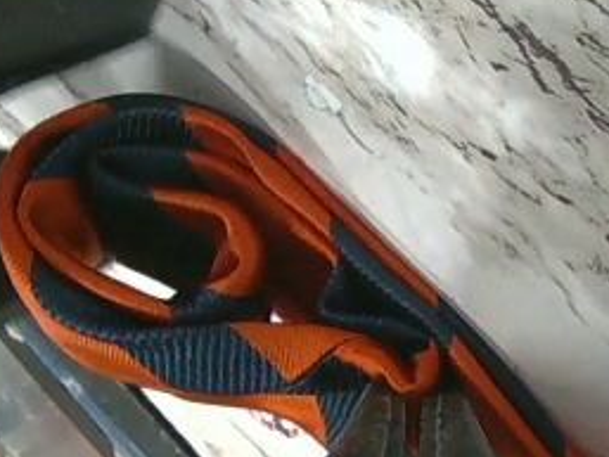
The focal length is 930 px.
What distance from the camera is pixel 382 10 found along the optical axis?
0.112m

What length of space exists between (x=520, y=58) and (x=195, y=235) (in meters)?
0.077

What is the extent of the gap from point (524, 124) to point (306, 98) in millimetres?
42

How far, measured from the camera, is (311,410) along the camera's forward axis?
14.7 centimetres

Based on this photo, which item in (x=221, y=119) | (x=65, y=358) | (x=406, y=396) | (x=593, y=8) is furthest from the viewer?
(x=65, y=358)

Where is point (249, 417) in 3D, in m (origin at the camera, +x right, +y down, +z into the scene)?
(-0.014, 0.051, 0.252)

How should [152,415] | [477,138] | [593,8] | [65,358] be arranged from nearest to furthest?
[593,8] < [477,138] < [152,415] < [65,358]

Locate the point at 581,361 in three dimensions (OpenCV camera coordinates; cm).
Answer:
(3.7, 1.8, 11.9)

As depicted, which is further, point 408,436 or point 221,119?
point 221,119

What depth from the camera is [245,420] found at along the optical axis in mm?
257

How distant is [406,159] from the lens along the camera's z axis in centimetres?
12.5

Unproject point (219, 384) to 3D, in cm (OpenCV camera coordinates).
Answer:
(-1.2, 2.3, 13.9)

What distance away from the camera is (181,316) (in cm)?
14.4

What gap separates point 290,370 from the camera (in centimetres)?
13.8

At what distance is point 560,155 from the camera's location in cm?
10.1

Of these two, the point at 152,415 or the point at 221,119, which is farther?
the point at 152,415

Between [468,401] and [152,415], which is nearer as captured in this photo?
[468,401]

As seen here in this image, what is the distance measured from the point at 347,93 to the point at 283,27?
13 mm

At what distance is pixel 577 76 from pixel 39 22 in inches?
2.89

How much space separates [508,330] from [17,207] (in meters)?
0.078

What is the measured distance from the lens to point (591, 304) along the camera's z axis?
0.111 metres

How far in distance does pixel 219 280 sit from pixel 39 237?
2.7 centimetres

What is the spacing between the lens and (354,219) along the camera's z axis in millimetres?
145
